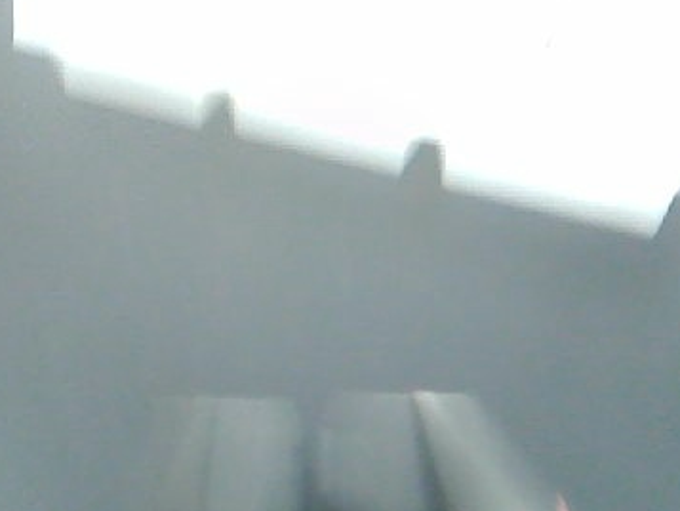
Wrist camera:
Of the spot at pixel (x=63, y=81) and the spot at pixel (x=581, y=309), which one is farther from the camera? -> The spot at pixel (x=63, y=81).
Need the closer of the spot at pixel (x=18, y=58) and the spot at pixel (x=675, y=239) to the camera. -> The spot at pixel (x=675, y=239).
Find the distance between the spot at pixel (x=675, y=239) and the spot at pixel (x=63, y=81). Use millimeters. -> About 419 millimeters.
